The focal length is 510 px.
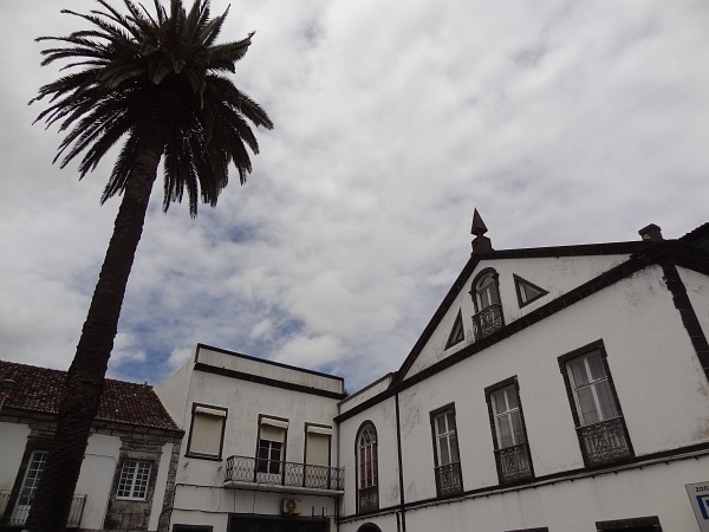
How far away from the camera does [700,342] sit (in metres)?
9.75

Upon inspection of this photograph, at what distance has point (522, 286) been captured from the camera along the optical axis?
14695 millimetres

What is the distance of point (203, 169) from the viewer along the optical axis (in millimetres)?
14305

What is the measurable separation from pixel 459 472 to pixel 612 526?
16.7 feet

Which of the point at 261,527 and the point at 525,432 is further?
the point at 261,527

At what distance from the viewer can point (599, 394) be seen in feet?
38.1

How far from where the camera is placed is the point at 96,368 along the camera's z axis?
31.3 ft

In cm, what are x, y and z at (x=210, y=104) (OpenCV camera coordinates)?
(-366, -411, 1295)

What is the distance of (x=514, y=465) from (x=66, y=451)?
1029 cm

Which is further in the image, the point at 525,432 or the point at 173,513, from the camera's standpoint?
the point at 173,513

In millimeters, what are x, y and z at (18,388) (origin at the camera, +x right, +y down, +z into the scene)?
(-10971, 3991, 16594)

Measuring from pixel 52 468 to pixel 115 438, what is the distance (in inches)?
342

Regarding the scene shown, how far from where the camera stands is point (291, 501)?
748 inches

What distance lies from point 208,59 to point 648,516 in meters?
13.7

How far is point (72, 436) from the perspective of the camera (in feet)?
29.6

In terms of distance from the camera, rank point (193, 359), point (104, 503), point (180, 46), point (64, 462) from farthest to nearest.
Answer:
1. point (193, 359)
2. point (104, 503)
3. point (180, 46)
4. point (64, 462)

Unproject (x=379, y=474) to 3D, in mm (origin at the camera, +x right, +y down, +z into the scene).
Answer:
(926, 7601, 18531)

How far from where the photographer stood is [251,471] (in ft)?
60.8

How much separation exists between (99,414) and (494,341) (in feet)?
42.7

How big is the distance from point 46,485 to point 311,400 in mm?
13819

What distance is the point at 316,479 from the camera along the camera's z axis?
20078mm

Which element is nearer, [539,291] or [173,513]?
[539,291]

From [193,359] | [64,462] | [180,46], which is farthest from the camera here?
[193,359]
